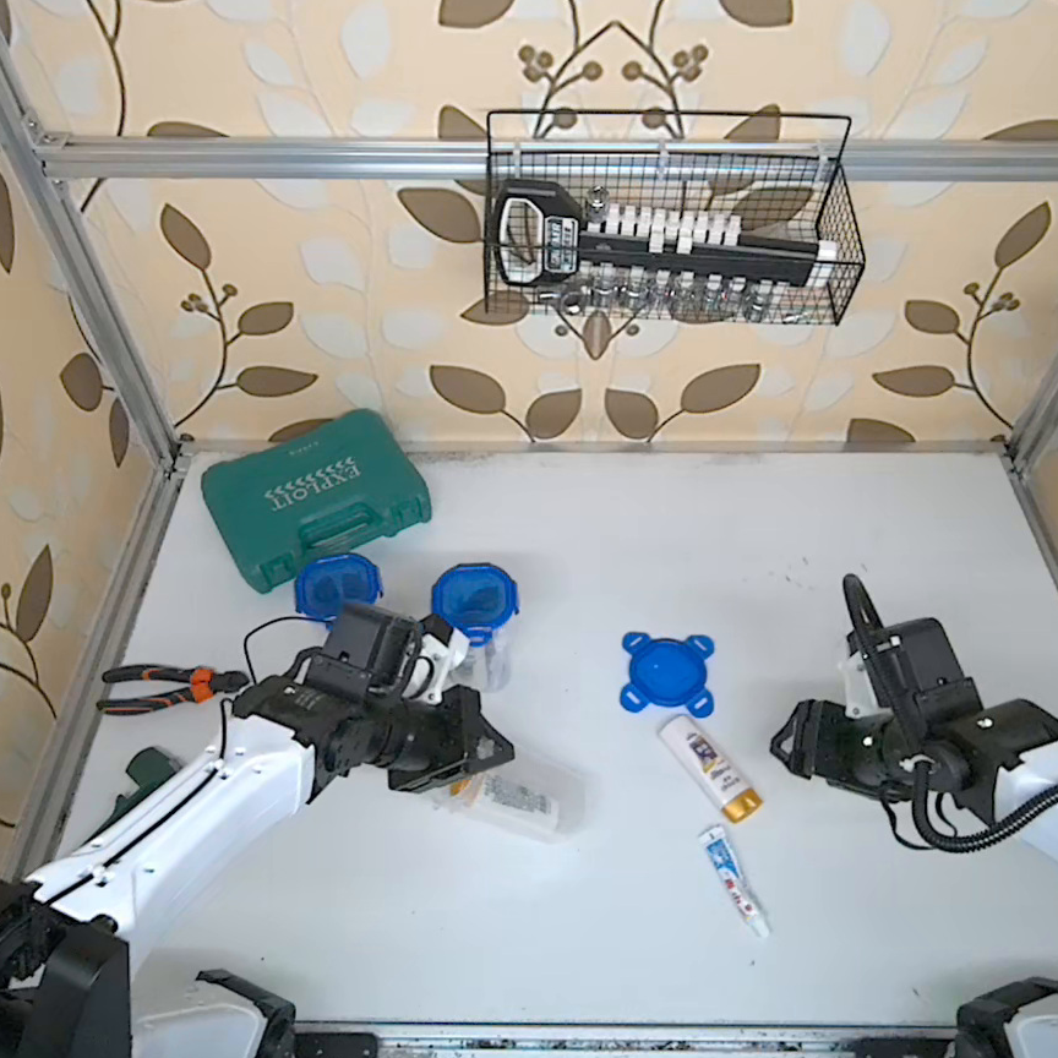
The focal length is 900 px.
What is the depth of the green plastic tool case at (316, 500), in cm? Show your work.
Edge pixels: (223, 537), (408, 463)
True size ≈ 24.8 cm
Size in the image = √((408 - 223)² + (537 - 463)²) = 199 px
Distance = focal length × true size / size in the image = 900 × 24.8 / 199 = 112.2 cm
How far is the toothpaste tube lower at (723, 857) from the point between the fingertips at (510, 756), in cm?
23.7
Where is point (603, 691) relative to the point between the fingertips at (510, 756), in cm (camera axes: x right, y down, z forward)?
9.7, -3.1, 16.6
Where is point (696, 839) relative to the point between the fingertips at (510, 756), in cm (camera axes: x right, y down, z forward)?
18.2, 9.8, 6.6
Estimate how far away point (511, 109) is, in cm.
90.6
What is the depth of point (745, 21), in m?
0.857
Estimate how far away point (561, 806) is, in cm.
89.5
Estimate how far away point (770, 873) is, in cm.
87.4
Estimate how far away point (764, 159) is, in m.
0.923
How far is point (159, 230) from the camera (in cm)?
103.4
